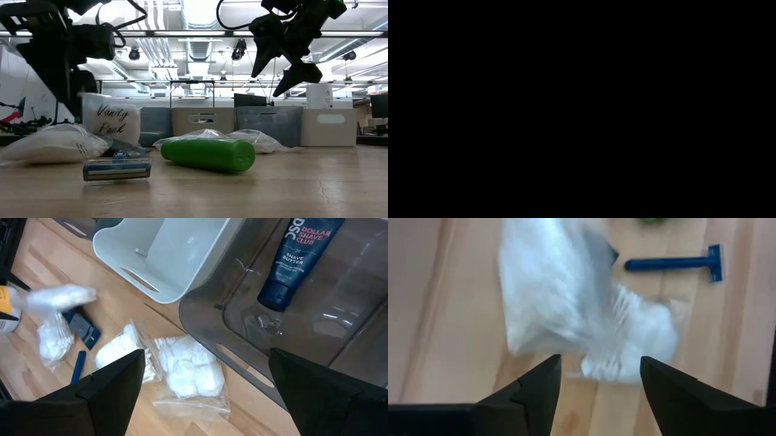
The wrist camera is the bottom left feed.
What's the forward offset of the black tube at <297, 254> from the fingertips along the tool axis? 10.1 centimetres
What is the vertical displacement of the black tube at <297, 254> from the gripper axis in the gripper frame? 5.4 centimetres up
The black tube at <297, 254>: left or right of the hand? right
